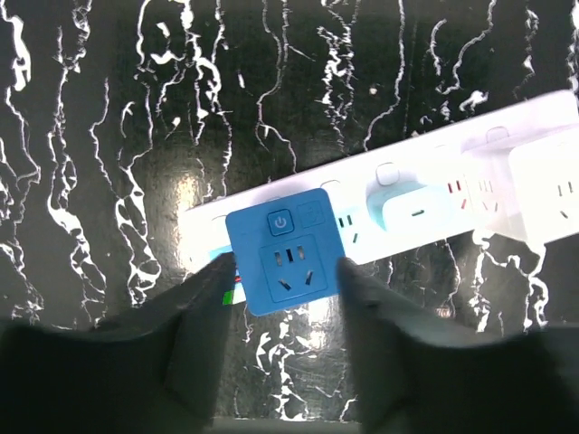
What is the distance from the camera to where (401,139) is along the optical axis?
0.917 ft

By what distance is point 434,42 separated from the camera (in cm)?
26.9

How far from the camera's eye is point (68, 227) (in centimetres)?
28.6

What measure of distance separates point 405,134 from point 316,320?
17.1 centimetres

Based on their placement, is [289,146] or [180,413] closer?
[180,413]

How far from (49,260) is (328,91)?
0.875ft

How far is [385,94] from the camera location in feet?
0.90

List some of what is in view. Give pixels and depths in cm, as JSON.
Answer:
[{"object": "pale green plug", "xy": [416, 203], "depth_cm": 21.3}, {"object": "white block", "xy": [543, 184], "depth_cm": 19.6}, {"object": "blue plug", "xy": [282, 251], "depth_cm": 20.0}]

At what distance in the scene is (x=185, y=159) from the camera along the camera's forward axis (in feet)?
0.92

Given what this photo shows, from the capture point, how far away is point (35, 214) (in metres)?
0.28

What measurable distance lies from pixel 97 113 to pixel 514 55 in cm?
32.8

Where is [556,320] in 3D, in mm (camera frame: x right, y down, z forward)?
(234, 88, 307)

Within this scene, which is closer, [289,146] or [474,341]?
[474,341]

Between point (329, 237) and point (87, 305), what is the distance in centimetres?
22.5

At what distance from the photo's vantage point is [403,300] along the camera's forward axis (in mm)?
98

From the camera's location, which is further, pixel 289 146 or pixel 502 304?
pixel 502 304

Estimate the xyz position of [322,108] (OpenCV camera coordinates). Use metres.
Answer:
(0.025, -0.087, 0.276)

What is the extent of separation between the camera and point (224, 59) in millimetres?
269
